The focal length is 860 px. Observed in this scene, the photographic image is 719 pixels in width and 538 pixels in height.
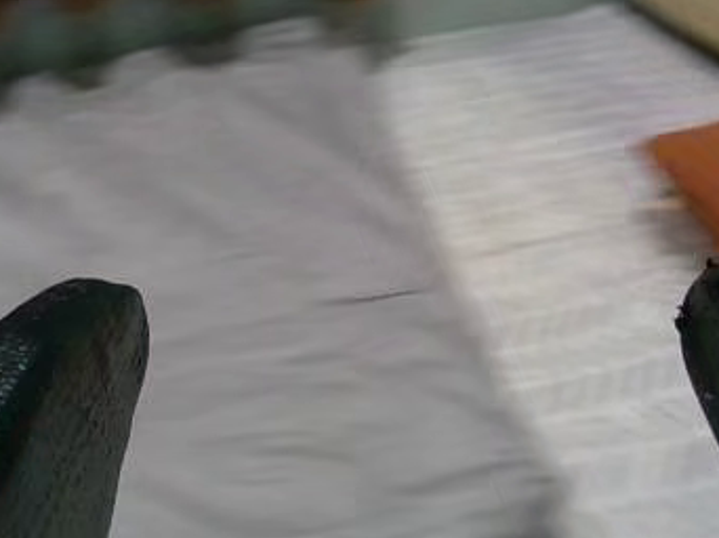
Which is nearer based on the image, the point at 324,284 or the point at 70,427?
the point at 70,427

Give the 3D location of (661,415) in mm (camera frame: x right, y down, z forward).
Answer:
(184, 89, 520)

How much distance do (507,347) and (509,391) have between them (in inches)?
1.78

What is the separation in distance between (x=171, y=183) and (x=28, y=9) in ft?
1.101

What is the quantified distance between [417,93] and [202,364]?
1.544 feet

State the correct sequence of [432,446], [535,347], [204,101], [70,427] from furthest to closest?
[204,101] → [535,347] → [432,446] → [70,427]

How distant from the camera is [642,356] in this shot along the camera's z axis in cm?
56.6

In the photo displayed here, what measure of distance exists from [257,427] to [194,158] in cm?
36.0

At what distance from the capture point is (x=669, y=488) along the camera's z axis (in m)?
0.475

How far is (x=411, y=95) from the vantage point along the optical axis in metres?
0.926

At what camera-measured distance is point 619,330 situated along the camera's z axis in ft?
1.928

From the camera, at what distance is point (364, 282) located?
629mm

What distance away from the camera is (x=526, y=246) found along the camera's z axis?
0.682 m

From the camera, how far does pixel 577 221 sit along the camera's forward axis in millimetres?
705

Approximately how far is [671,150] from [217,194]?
0.381 metres

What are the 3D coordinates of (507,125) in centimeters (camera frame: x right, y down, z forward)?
(14.9, -14.5, 85.3)

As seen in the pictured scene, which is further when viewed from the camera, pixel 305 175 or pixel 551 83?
pixel 551 83

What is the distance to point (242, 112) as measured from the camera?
0.860 meters

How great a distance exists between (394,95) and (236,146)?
0.683ft

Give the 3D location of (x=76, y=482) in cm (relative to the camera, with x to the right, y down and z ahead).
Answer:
(-2.6, 2.0, 8.0)

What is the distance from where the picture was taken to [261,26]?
1013 mm

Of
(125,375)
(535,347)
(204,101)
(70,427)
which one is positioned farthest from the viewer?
(204,101)

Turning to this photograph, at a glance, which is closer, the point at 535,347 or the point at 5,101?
the point at 535,347
